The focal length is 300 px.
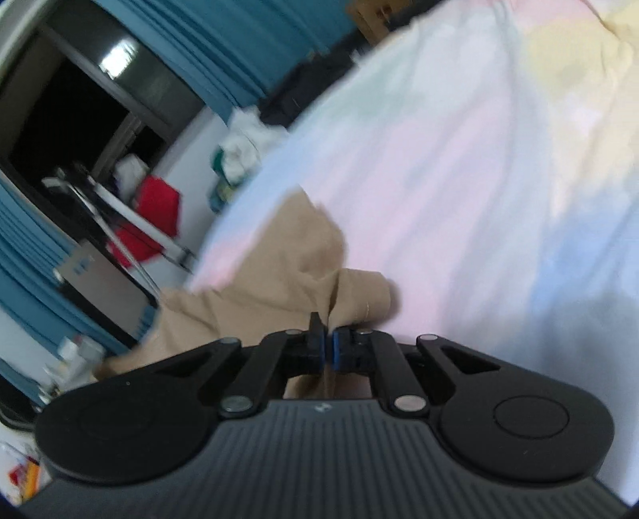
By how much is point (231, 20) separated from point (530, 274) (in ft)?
4.913

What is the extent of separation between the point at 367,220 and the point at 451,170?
6.6 centimetres

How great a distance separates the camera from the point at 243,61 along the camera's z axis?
1115 mm

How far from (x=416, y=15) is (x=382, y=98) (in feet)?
2.245

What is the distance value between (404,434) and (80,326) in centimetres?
208.6

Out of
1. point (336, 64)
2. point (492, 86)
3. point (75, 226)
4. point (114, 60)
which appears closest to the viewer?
point (492, 86)

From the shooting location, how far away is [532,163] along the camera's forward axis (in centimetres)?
12.9

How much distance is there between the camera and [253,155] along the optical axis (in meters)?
0.890

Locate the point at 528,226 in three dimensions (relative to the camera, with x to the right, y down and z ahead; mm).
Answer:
(94, -11, 114)

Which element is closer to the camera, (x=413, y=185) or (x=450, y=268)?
(x=450, y=268)

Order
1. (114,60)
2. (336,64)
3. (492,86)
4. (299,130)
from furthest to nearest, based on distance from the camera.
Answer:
(114,60) > (336,64) > (299,130) > (492,86)

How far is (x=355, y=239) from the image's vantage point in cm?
19.6

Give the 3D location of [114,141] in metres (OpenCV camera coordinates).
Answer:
(-1.235, -0.640, 1.334)

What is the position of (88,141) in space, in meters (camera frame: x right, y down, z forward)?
(-1.401, -0.651, 1.259)

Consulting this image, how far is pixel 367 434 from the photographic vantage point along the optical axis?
4.9cm

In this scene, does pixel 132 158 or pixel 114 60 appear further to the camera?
pixel 132 158

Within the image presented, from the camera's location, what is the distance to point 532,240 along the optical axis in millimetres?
109

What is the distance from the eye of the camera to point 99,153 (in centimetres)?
132.8

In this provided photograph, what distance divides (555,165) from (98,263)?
4.086 feet

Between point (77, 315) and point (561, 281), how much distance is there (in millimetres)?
2118

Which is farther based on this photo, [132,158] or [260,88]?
[132,158]

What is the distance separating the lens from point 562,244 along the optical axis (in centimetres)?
9.7

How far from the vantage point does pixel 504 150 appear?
0.484 ft
